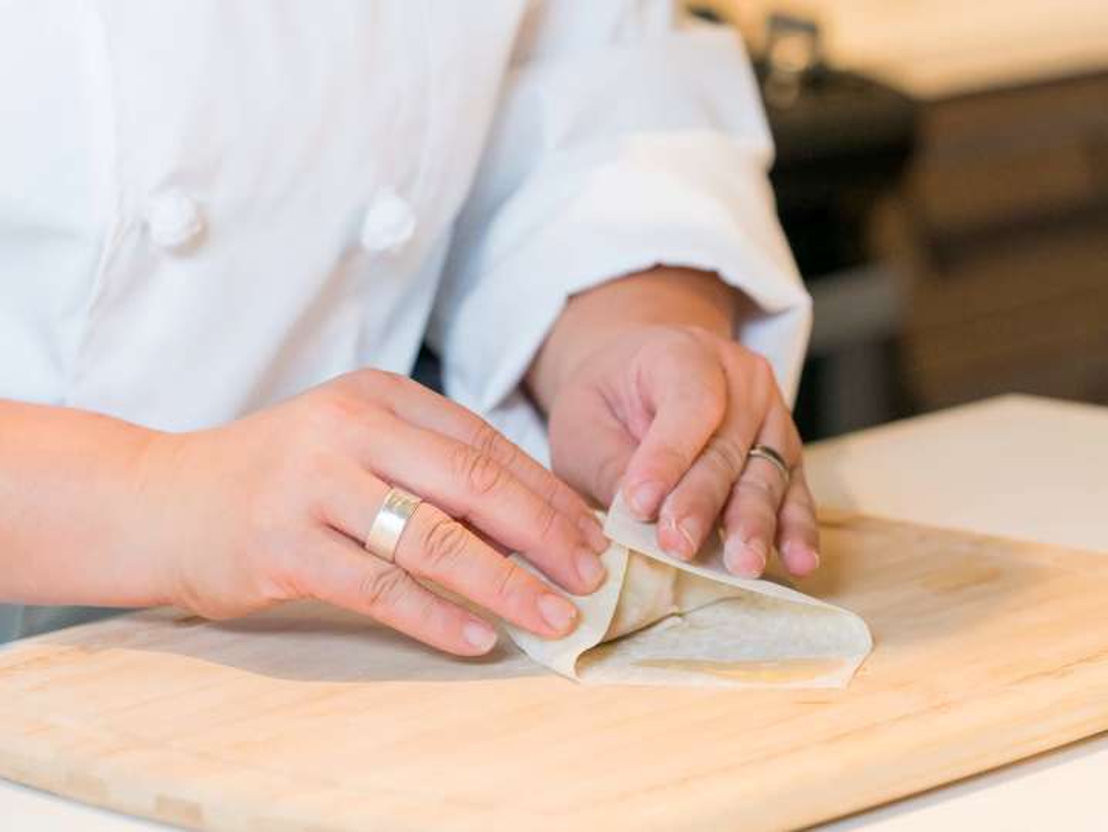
(1) Give the depth of the folded dough wrapper at (696, 624) relative to the camera. Tell me briefly.
Solution: 36.5in or so.
(2) Which is further into the scene, the silver ring at (391, 524) or pixel (335, 118)? Tell me briefly.
Solution: Farther: pixel (335, 118)
(3) how far away is pixel (888, 612) from the camera in this shot
Tell me briefly.
Solution: I'd estimate 36.5in.
(4) Does pixel (127, 223) lie beyond 20in of the camera?
Solution: yep
(5) Say whether pixel (187, 371) is located less than 90in from the camera that shot this.
Solution: yep
